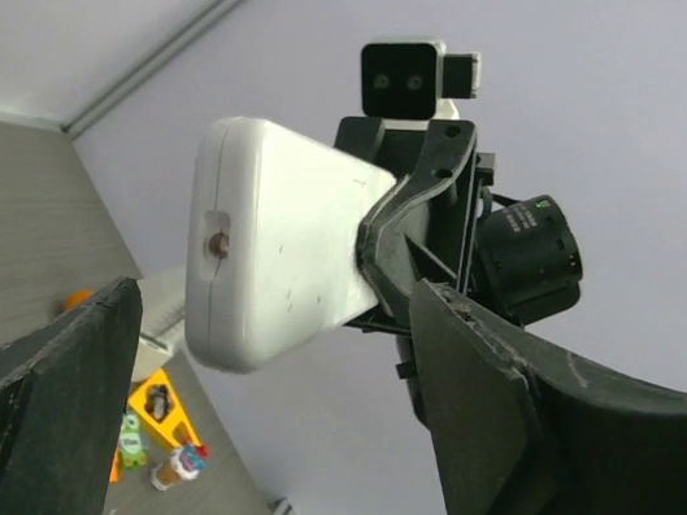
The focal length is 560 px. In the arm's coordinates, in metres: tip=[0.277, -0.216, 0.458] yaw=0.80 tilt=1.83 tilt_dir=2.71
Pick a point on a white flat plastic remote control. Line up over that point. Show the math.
White flat plastic remote control: at (275, 243)
Going straight down, the gripper lands at: (282, 289)
Offset right in the image ≈ -0.020 m
Offset up in the image ≈ -0.020 m, ignoring height (the point only appears above the landing spot because of the viewpoint)
Image right, in the arm's axes = (cos(yaw), sin(yaw)) = (cos(0.80), sin(0.80)) = (0.697, 0.717)
Image up, in the arm's axes = (-sin(yaw), cos(yaw)) = (-0.717, 0.697)
Move = offset right * image right + offset up * image up = -0.020 * (0.697, 0.717) + (-0.020) * (-0.717, 0.697) = (0.000, -0.028) m
New position = tip + move = (0.277, -0.216) + (0.000, -0.028) = (0.277, -0.244) m
Length of the move = sqrt(0.000^2 + (-0.028)^2) = 0.028 m
Lined up before moving (within 0.02 m)? 0.028 >= 0.02, so no
